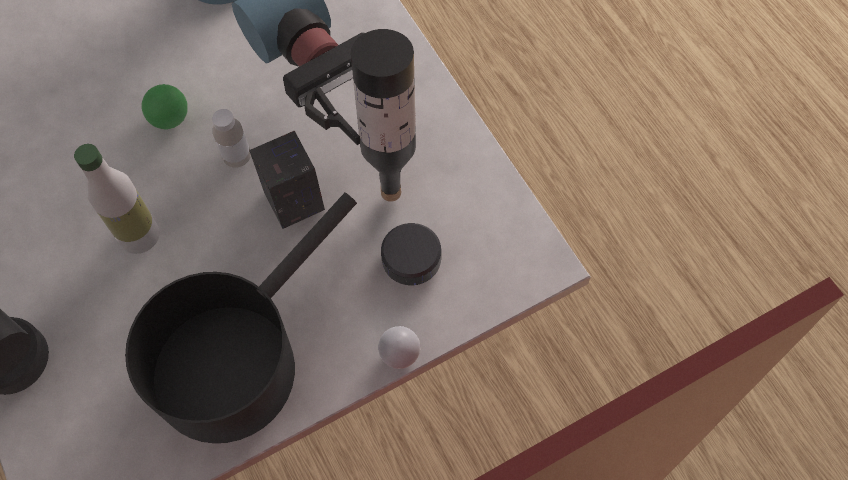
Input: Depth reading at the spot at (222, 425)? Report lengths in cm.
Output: 120 cm
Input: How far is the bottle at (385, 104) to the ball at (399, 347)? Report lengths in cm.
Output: 32 cm
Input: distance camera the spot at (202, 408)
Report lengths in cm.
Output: 129 cm
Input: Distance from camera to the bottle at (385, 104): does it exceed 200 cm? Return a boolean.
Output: false
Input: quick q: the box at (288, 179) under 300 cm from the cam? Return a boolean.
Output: true
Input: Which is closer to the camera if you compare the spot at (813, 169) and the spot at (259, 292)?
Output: the spot at (259, 292)
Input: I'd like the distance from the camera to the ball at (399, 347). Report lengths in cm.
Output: 127 cm
